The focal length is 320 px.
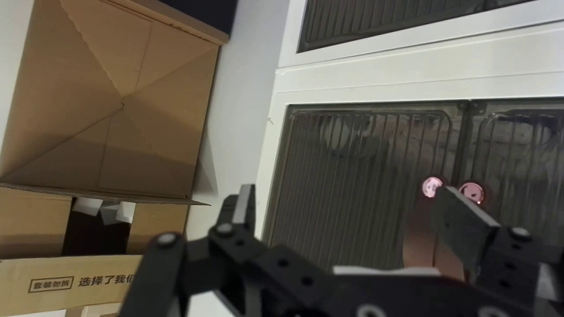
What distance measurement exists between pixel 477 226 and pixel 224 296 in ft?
0.329

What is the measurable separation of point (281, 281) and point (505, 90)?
20.0 cm

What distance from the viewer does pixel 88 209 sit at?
1131 mm

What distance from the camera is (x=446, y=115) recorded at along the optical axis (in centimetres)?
24.0

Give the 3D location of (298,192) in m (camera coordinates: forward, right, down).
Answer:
(0.348, 0.017, 0.036)

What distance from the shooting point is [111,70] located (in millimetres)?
1012

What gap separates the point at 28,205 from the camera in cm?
89.1

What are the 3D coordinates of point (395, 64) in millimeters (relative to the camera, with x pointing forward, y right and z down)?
(268, 93, -78)

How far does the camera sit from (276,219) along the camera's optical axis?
36.7 cm

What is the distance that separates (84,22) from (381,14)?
3.205ft

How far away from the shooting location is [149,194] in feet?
3.607

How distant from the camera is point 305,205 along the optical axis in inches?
13.27

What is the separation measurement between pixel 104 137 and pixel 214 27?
531mm

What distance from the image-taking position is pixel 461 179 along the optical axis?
0.226 meters

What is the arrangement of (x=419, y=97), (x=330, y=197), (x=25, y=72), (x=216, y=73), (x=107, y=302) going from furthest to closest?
(x=216, y=73)
(x=107, y=302)
(x=25, y=72)
(x=330, y=197)
(x=419, y=97)

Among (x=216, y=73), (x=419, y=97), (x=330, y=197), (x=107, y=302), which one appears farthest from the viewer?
(x=216, y=73)

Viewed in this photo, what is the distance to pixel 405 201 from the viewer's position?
0.836 ft

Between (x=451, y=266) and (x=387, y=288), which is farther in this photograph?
(x=451, y=266)

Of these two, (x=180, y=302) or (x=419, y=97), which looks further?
(x=419, y=97)

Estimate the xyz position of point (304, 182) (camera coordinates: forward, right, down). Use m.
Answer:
(0.344, 0.023, 0.025)

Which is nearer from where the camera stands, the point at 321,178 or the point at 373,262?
the point at 373,262

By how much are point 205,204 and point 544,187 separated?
3.320 ft
